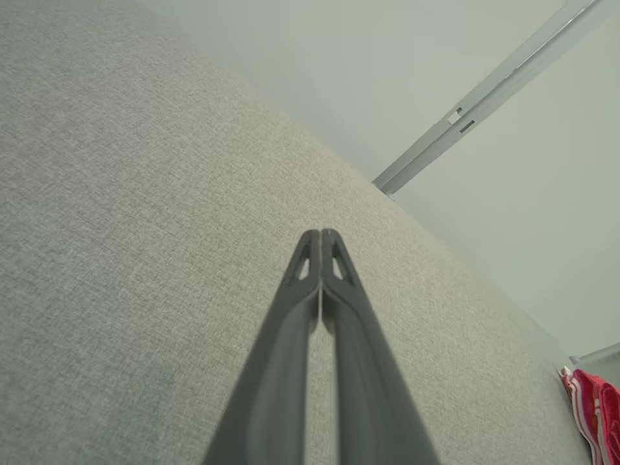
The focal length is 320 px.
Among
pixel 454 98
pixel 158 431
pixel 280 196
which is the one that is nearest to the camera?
pixel 158 431

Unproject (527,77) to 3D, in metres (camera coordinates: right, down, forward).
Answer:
(0.387, -0.276, 0.540)

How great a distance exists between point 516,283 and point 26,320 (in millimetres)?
986

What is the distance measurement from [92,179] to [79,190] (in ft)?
0.036

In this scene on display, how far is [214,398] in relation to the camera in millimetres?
158

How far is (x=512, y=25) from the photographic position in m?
0.506

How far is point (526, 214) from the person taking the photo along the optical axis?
2.351ft

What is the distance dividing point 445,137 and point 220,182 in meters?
0.564

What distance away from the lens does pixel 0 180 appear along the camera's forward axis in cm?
14.7

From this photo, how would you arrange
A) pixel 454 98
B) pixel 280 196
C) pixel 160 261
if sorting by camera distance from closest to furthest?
pixel 160 261 → pixel 280 196 → pixel 454 98

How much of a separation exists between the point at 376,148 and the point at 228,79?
0.422 metres

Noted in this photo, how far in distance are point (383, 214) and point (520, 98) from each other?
42.7cm

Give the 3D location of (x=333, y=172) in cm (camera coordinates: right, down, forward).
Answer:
(2.8, -7.1, 36.9)

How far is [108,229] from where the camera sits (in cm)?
16.7

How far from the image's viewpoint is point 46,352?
5.01 inches

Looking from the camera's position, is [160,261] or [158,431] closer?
[158,431]

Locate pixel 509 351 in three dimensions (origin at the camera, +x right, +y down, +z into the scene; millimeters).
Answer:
(249, 148, 391)

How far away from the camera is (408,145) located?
0.683m

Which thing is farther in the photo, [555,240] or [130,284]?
[555,240]

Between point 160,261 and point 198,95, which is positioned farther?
point 198,95

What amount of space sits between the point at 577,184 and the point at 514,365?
496 millimetres

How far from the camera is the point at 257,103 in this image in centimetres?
35.5

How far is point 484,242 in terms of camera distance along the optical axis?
78.3 centimetres
